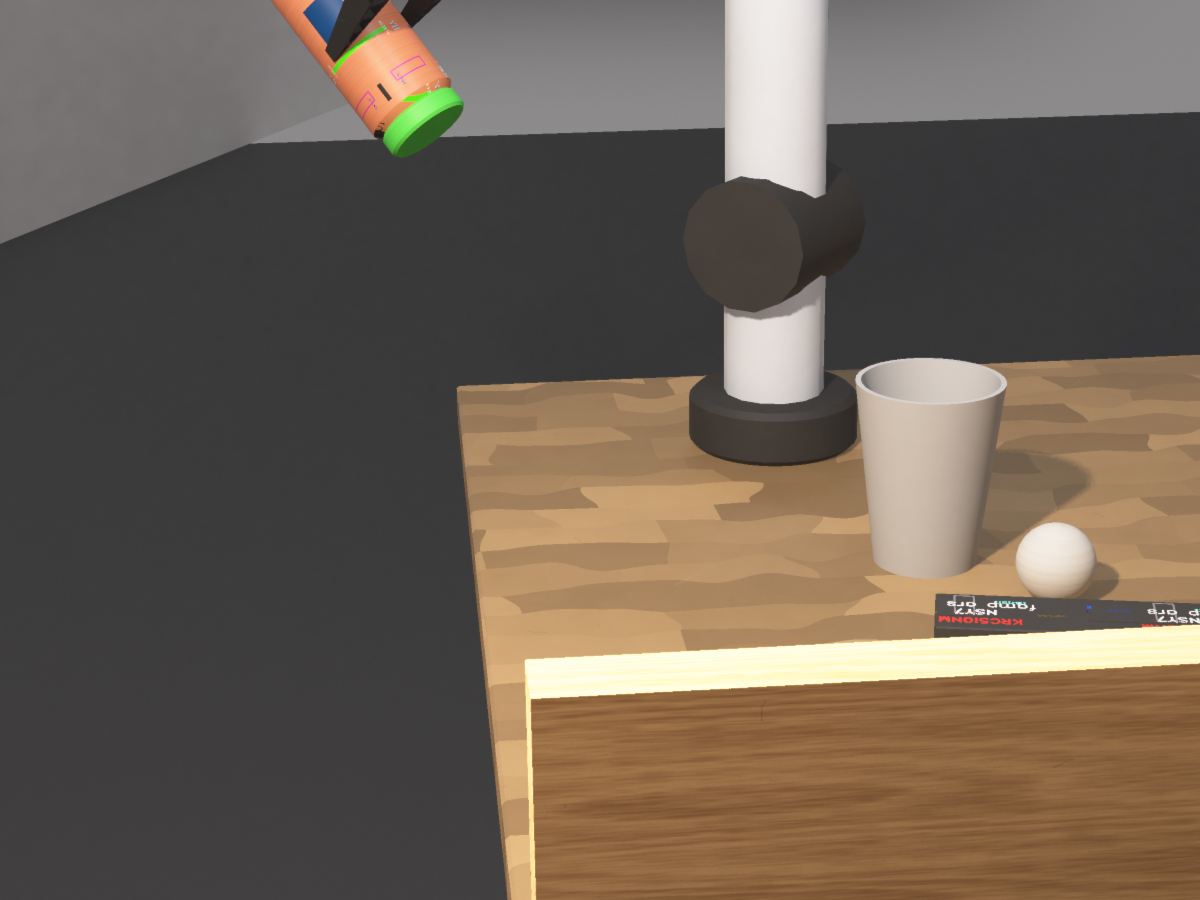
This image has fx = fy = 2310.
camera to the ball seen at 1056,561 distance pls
I'd say 1.21 m.
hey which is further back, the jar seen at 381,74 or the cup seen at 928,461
The jar sits farther back.
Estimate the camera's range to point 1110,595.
Roughly 1.25 m from the viewpoint.
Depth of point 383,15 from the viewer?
The depth is 1.54 m.
